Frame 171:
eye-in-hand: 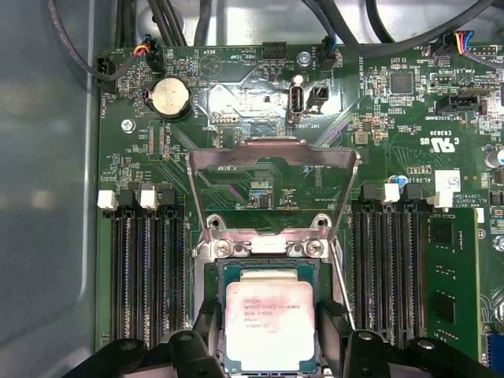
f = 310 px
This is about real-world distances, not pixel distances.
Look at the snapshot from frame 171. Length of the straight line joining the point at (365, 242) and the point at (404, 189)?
The 3D distance between the point at (365, 242) and the point at (404, 189) comes to 3.3 centimeters.

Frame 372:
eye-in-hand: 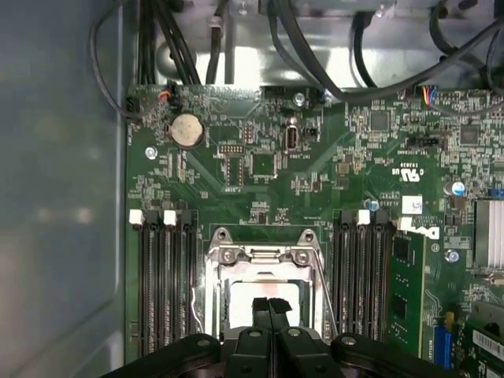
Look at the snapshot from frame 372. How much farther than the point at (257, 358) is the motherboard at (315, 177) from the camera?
The front-to-back separation from the point at (257, 358) back to the motherboard at (315, 177) is 10.9 centimeters.

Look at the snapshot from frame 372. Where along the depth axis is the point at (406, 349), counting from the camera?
The point at (406, 349) sits 17.7 centimeters from the camera.

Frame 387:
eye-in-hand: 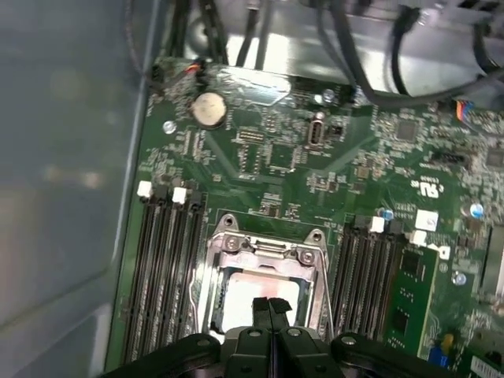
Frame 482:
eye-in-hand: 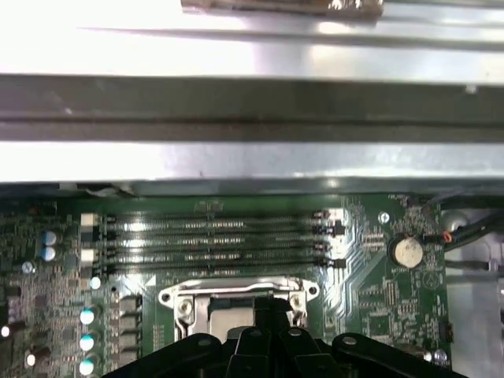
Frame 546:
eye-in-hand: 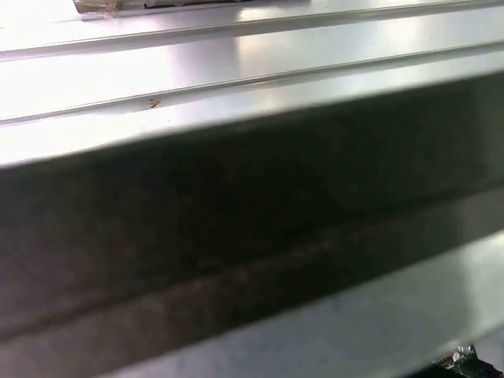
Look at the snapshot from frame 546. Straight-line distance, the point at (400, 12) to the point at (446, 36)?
The distance of the point at (400, 12) from the point at (446, 36) is about 4.2 centimeters.

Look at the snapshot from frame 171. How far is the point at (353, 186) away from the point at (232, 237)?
The 3D distance between the point at (353, 186) and the point at (232, 237) comes to 6.9 centimeters.

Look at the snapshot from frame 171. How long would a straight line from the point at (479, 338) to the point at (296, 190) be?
Taking depth into account, the point at (479, 338) and the point at (296, 190) are 9.9 centimeters apart.

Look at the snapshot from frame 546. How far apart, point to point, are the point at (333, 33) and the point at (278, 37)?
The real-world distance between the point at (333, 33) and the point at (278, 37) is approximately 4.0 centimeters.

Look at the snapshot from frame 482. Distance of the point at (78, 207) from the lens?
Looking through the camera, the point at (78, 207) is about 19.5 centimeters away.

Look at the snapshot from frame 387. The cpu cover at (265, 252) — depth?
From the lens, the cpu cover at (265, 252) is about 19.0 centimeters away.

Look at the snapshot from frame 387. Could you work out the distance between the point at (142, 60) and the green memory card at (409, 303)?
Measured point to point, the point at (142, 60) and the green memory card at (409, 303) are 20.7 centimeters apart.

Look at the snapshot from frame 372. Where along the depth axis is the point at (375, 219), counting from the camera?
The camera is separated from the point at (375, 219) by 18.5 centimeters.

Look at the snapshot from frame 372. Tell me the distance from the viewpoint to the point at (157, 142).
From the look of it, the point at (157, 142) is 20.2 centimeters from the camera.

